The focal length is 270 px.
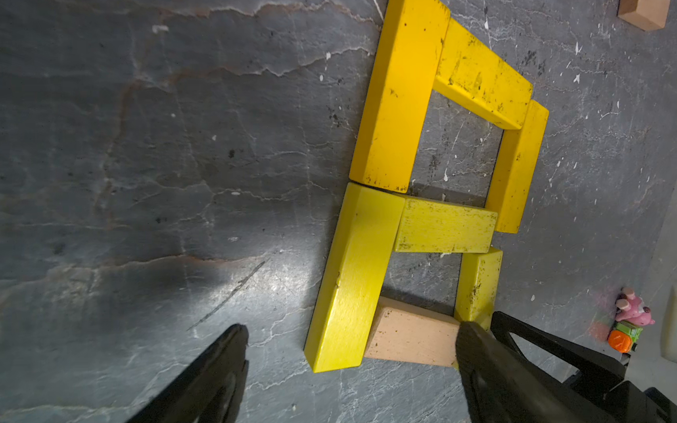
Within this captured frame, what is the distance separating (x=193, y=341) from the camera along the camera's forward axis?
0.12 metres

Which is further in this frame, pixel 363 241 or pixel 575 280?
pixel 575 280

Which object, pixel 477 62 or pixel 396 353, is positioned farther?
pixel 396 353

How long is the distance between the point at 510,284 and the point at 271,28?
0.27 meters

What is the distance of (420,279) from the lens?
0.18m

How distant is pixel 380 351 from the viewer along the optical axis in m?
0.16

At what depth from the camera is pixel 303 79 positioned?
0.12 meters

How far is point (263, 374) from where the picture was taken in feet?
0.47

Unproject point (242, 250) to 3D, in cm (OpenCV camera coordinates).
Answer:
(-4.2, 1.6, 12.2)

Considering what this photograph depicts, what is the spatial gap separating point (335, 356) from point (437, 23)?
0.540 feet

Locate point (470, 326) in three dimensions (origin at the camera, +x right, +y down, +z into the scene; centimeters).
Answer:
(4.5, 3.6, 8.9)

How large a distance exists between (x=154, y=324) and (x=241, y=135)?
7.9cm

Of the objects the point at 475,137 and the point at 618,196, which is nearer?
the point at 475,137

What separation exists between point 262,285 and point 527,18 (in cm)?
23.9

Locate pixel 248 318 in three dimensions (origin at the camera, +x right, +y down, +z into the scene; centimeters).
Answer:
(-4.2, 4.7, 13.1)

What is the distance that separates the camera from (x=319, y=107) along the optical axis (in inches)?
4.76

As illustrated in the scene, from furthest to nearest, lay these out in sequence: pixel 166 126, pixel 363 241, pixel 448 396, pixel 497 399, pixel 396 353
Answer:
1. pixel 448 396
2. pixel 396 353
3. pixel 363 241
4. pixel 166 126
5. pixel 497 399

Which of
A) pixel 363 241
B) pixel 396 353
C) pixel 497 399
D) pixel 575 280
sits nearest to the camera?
pixel 497 399

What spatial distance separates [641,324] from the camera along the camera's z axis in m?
0.42

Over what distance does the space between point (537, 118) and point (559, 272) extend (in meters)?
0.20

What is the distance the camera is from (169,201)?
0.10 metres

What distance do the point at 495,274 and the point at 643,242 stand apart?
1.547ft

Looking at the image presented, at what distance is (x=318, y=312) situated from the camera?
142mm
